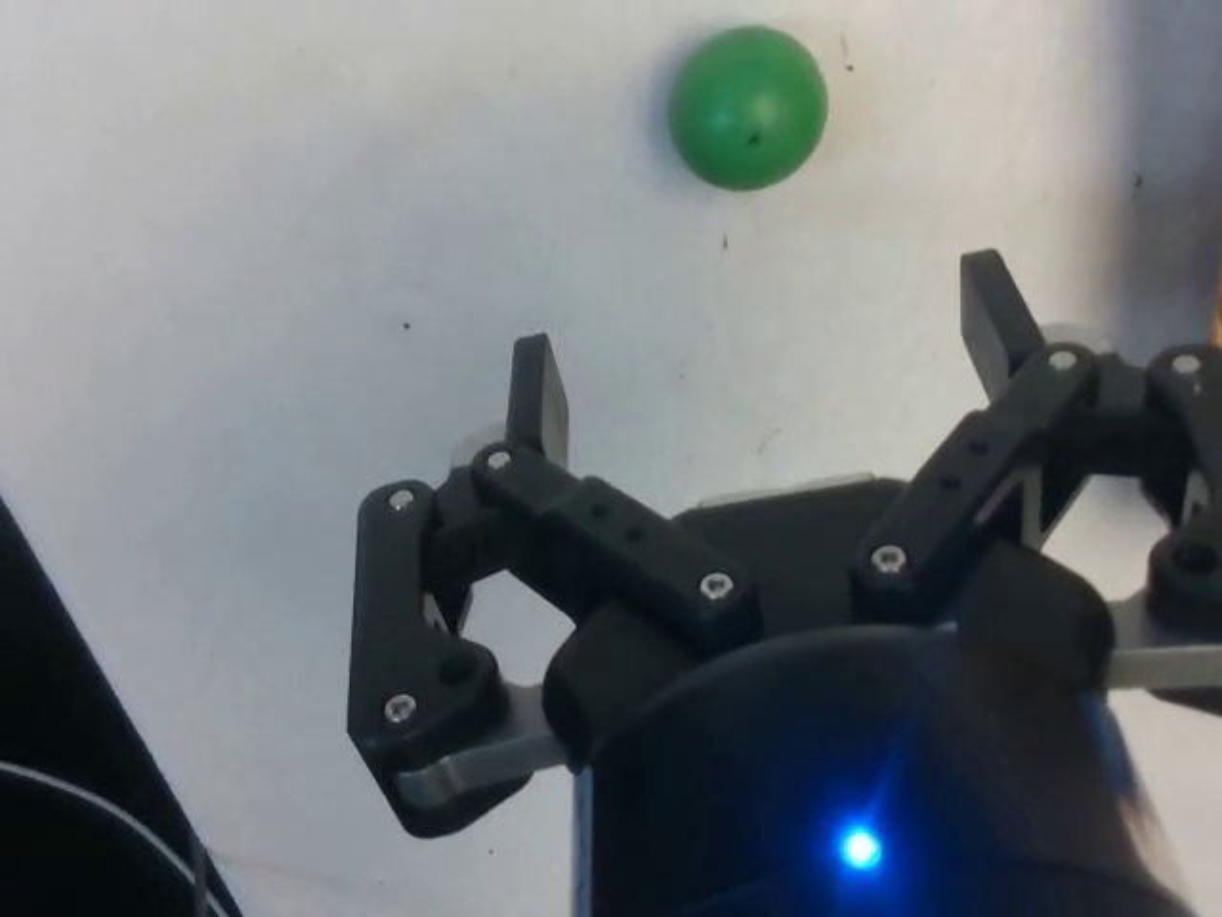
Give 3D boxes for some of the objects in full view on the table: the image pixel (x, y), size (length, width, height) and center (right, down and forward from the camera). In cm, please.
- green ball: [747, 109]; [4.0, 3.8, 4.1]; [3.7, -10.2, 32.5] cm

